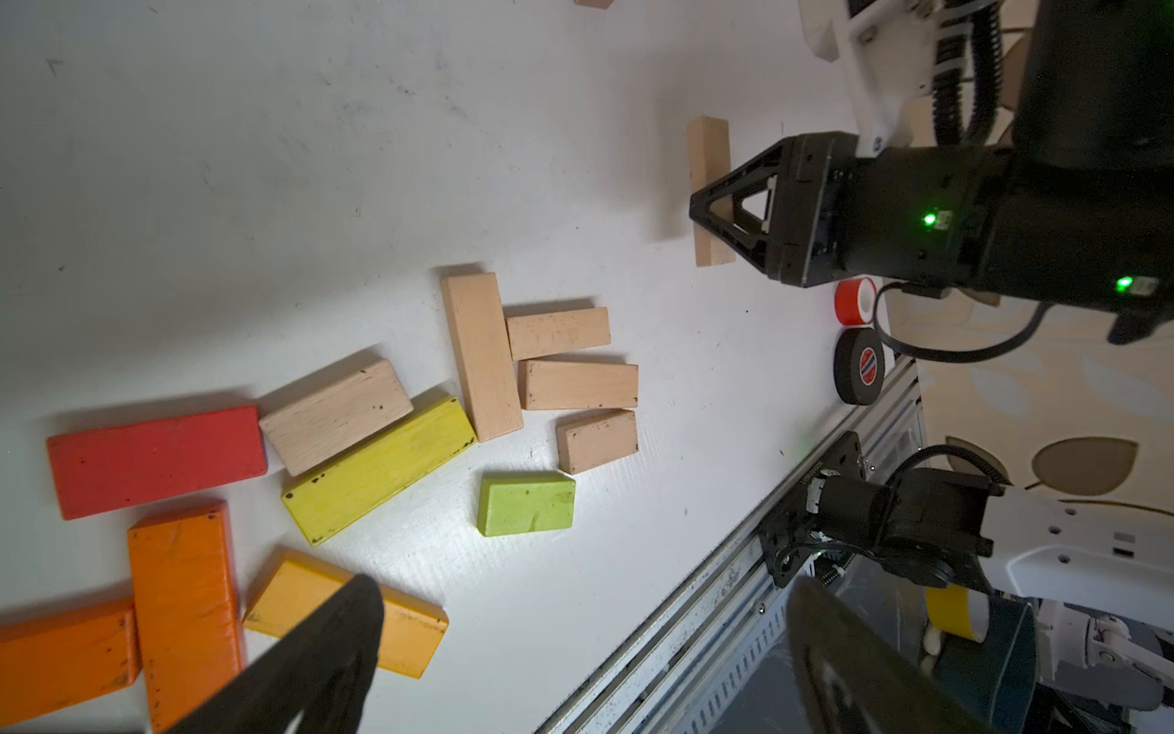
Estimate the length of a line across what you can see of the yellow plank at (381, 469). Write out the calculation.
Actual span ≈ 3.0 cm
Edges: (364, 443), (397, 493)
Span in the image = √((397 − 364)² + (493 − 443)²) = 60 px
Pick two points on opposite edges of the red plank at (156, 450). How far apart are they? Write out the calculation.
Actual span ≈ 2.9 cm
Edges: (151, 421), (165, 498)
Span in the image = √((165 − 151)² + (498 − 421)²) = 78 px
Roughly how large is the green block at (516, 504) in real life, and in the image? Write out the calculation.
Actual span ≈ 6.0 cm
Edges: (479, 506), (573, 503)
Span in the image = √((573 − 479)² + (506 − 503)²) = 94 px
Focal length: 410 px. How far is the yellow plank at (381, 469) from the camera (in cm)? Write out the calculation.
Distance = focal length × actual span ÷ span in the image = 410 × 3.0 ÷ 60 = 20.5 cm
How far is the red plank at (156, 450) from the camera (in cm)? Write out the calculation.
Distance = focal length × actual span ÷ span in the image = 410 × 2.9 ÷ 78 = 15.2 cm
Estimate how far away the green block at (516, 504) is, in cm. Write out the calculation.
Distance = focal length × actual span ÷ span in the image = 410 × 6.0 ÷ 94 = 26.2 cm
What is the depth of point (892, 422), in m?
0.560
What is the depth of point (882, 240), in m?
0.207
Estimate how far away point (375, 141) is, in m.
0.214
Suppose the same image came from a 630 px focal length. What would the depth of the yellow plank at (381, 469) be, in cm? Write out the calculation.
Distance = focal length × actual span ÷ span in the image = 630 × 3.0 ÷ 60 = 31.5 cm
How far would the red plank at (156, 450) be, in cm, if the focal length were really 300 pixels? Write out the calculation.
Distance = focal length × actual span ÷ span in the image = 300 × 2.9 ÷ 78 = 11.2 cm
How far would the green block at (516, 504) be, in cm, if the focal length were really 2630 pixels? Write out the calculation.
Distance = focal length × actual span ÷ span in the image = 2630 × 6.0 ÷ 94 = 167.9 cm
